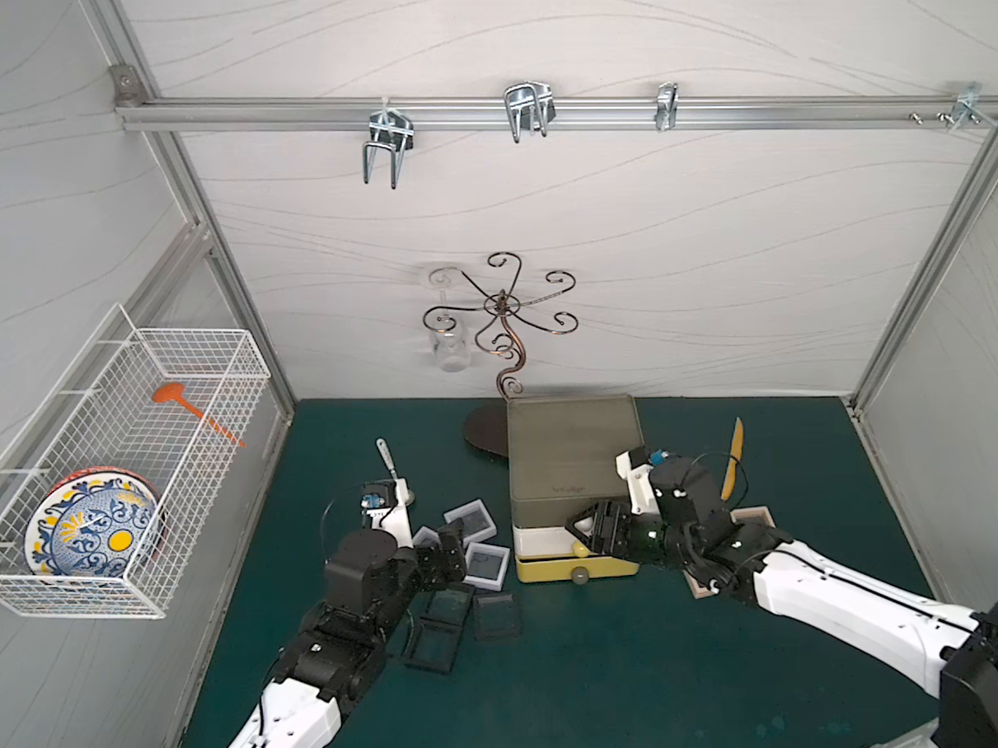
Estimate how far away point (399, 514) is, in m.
0.69
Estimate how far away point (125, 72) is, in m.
0.77
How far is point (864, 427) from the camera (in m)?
1.25
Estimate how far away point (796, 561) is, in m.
0.57
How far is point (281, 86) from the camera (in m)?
0.82
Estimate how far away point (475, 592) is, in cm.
96.4
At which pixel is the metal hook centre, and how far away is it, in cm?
(528, 104), 78.2 cm
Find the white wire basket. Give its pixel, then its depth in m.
(109, 502), 0.636 m
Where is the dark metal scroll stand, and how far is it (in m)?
(497, 336), 0.860 m
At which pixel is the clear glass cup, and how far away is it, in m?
(452, 357), 1.055 m
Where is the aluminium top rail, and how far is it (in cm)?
(135, 114), 78.7 cm
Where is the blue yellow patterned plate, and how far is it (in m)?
(102, 523), 0.639 m
